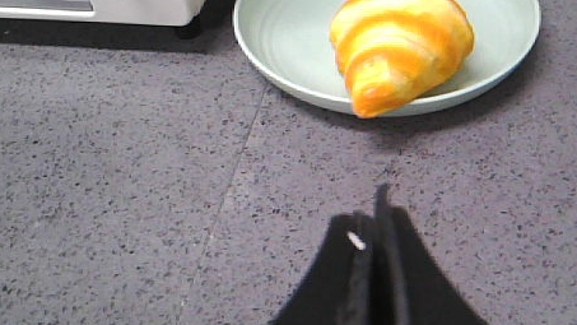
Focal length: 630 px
How far to the side of the end effector does the plate located at (288, 4) lie? (in inches)
left 2.2 inches

How much more must the gripper move forward for its fingers to be level with the plate located at (288, 4)? (in inches)
roughly 13.3 inches

